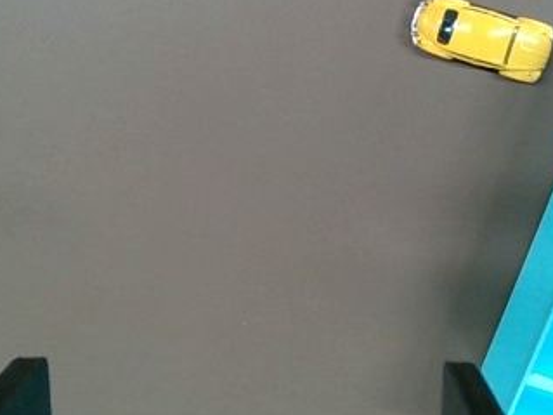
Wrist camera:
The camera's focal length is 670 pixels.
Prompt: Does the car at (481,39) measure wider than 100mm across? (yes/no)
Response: No

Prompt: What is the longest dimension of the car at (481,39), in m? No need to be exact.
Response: ~0.11m

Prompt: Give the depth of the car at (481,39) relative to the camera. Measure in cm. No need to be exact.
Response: ~51cm

